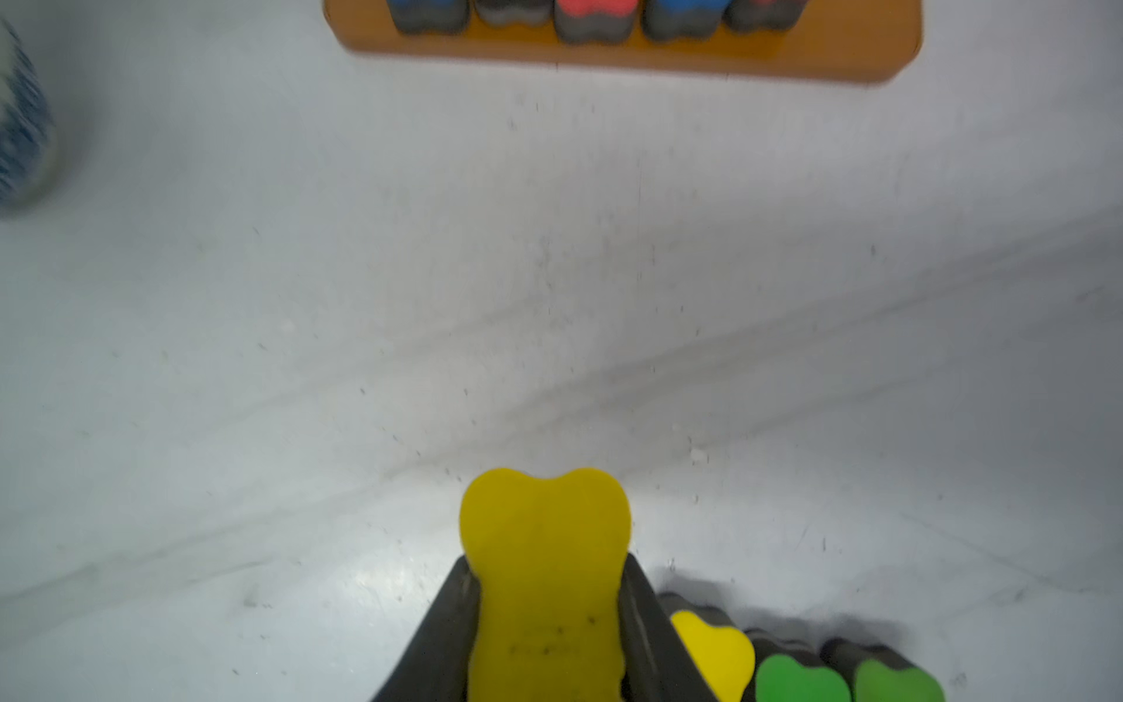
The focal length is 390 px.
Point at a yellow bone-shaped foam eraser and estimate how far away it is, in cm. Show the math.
Position in the image: (544, 532)
Edge pixels: (481, 585), (619, 585)
Span in pixels = 619 − 481 = 138 px
Physical span ≈ 2.9 cm
Distance = focal length × physical span ÷ span in pixels = 390 × 2.9 ÷ 138 = 8.2 cm
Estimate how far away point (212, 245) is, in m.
0.20
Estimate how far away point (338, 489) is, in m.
0.18
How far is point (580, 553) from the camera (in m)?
0.08
